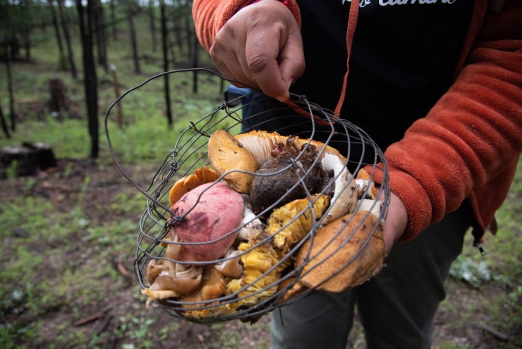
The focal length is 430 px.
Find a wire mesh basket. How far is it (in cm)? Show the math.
Position in the image: (264, 227)
Edge pixels: (134, 265), (383, 158)
Span in pixels = sqrt((383 - 134)^2 + (265 - 158)^2) = 271 px
Real span ≈ 25.7 cm
Depth = focal length * real span / span in pixels = 430 * 25.7 / 271 = 40.8 cm
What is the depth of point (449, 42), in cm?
51.8
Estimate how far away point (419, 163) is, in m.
0.444
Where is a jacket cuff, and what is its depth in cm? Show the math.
Position in the image: (409, 199)
Edge pixels: (381, 164), (425, 229)
Span in pixels = sqrt((425 - 381)^2 + (229 - 164)^2) = 78 px
Real span ≈ 7.9 cm
Depth = focal length * real span / span in pixels = 430 * 7.9 / 78 = 43.6 cm
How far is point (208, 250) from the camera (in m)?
0.401
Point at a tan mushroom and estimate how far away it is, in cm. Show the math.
Position in the image: (343, 255)
Edge pixels: (299, 281), (382, 227)
Span in pixels = sqrt((382 - 299)^2 + (281 - 227)^2) = 99 px
Real span ≈ 8.5 cm
Depth = focal length * real span / span in pixels = 430 * 8.5 / 99 = 36.9 cm
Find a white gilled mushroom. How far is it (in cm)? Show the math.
Position in the image: (340, 189)
Edge pixels: (336, 155), (341, 216)
Span in pixels = sqrt((341 - 336)^2 + (216 - 155)^2) = 61 px
Real span ≈ 5.8 cm
Depth = focal length * real span / span in pixels = 430 * 5.8 / 61 = 40.9 cm
